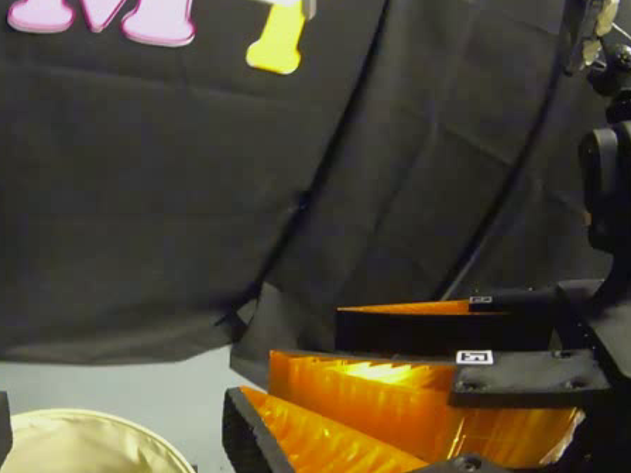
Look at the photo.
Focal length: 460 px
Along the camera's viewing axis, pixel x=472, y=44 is 945 millimeters out.
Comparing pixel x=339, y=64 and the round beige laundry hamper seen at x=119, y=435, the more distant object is pixel x=339, y=64.
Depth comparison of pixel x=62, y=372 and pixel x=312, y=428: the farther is pixel x=62, y=372.
